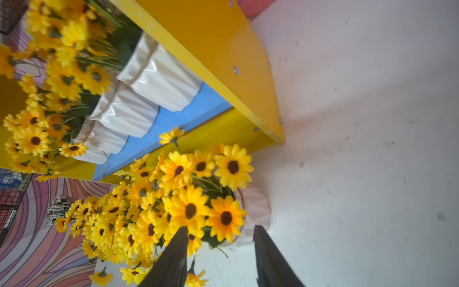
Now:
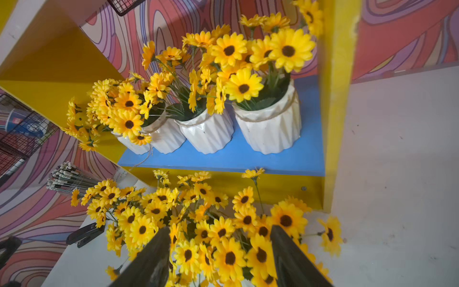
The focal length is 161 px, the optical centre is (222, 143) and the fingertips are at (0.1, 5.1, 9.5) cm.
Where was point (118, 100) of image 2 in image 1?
[20, 122]
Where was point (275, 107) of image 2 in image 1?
[136, 53]
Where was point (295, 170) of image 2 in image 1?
[205, 114]
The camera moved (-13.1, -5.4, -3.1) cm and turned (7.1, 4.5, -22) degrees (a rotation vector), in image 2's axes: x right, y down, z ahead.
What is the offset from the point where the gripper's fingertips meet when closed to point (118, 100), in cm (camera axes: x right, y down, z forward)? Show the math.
Match in image 1: (20, 122)
Lens distortion: small
Corrected for the turn = (20, 122) rotated by (-7.1, -4.5, 22) degrees = (15, 59)
Parallax in x = 15 - 118 = -103 px
Pixels from centre = 15 - 222 = -207 px
Depth = (focal length * move right - pixels from centre * move ahead) / parallax = (161 * (-13.1) - (-207) * (-3.1)) / (-103) = (-2109.1 - 641.7) / (-103) = -2750.8 / (-103) = 26.7 cm
Right of the camera ≈ -17.2 cm
Down from the camera ≈ -6.6 cm
Offset = (right, down, depth) - fingertips = (-17.2, -6.6, 26.7) - (0.1, 5.1, 9.5) = (-17.3, -11.7, 17.2) cm
Between the fingers? no
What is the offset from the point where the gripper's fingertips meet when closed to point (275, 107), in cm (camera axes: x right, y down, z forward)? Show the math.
Match in image 1: (136, 53)
Lens distortion: small
Corrected for the turn = (136, 53) rotated by (-7.1, -4.5, 22) degrees = (162, 48)
Parallax in x = 162 - 275 = -113 px
Pixels from centre = 162 - 222 = -60 px
Depth = (focal length * move right - pixels from centre * move ahead) / parallax = (161 * (-13.1) - (-60) * (-3.1)) / (-113) = (-2109.1 - 186) / (-113) = -2295.1 / (-113) = 20.3 cm
Right of the camera ≈ 6.8 cm
Down from the camera ≈ -4.3 cm
Offset = (right, down, depth) - fingertips = (6.8, -4.3, 20.3) - (0.1, 5.1, 9.5) = (6.7, -9.4, 10.8) cm
Between the fingers? no
